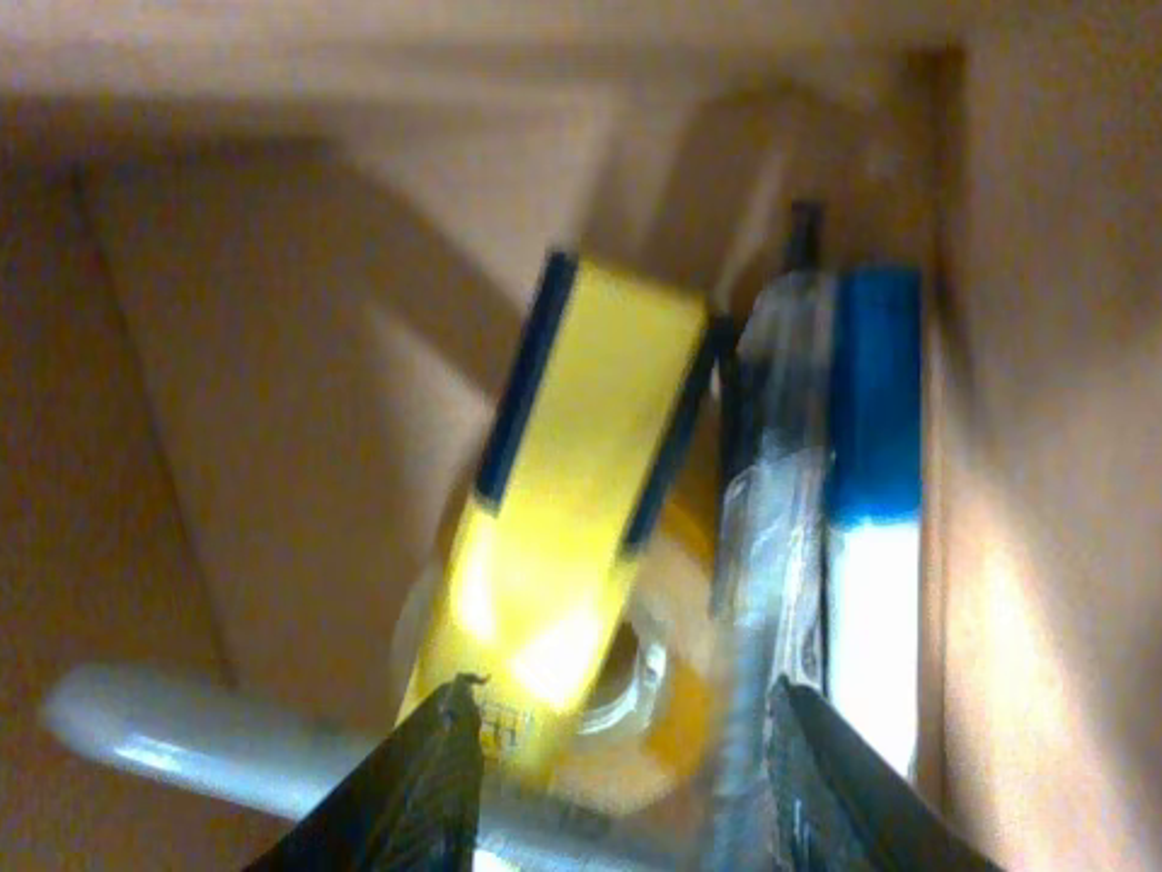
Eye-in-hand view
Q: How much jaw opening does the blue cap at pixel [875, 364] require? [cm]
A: 1.3
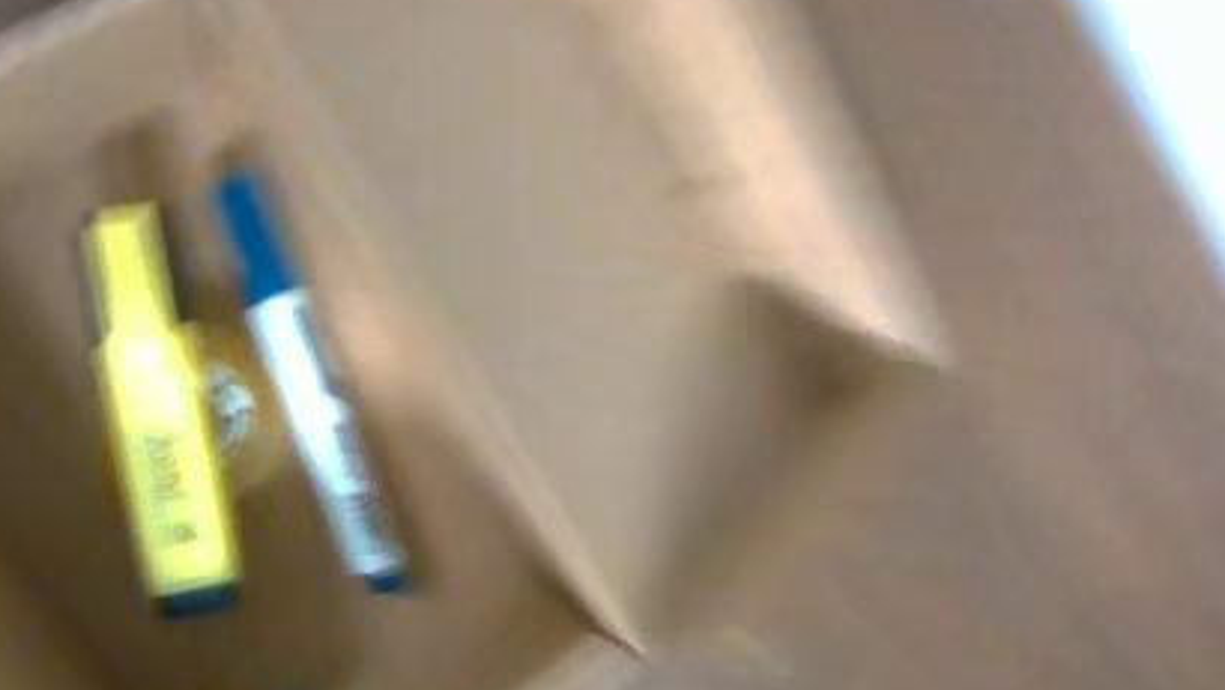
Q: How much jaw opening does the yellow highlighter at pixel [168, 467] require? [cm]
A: 2.7
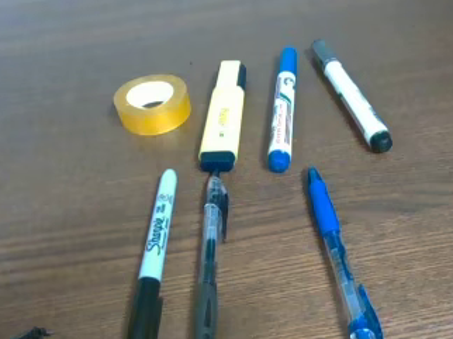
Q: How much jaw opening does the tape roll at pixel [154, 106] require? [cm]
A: 5.3
